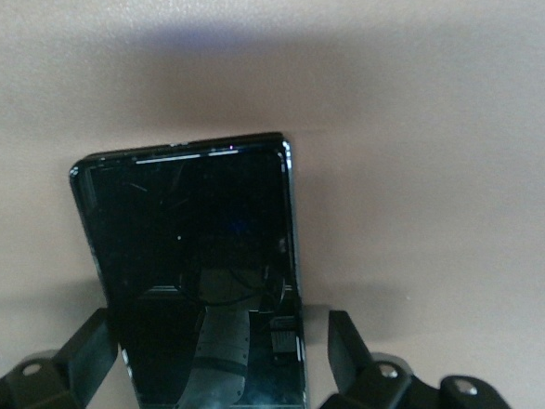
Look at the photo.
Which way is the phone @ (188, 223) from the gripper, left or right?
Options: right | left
left
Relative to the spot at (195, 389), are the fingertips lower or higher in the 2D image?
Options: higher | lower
higher
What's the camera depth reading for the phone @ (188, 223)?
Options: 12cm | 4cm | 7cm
12cm
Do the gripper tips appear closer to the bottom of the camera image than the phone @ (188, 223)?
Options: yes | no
yes
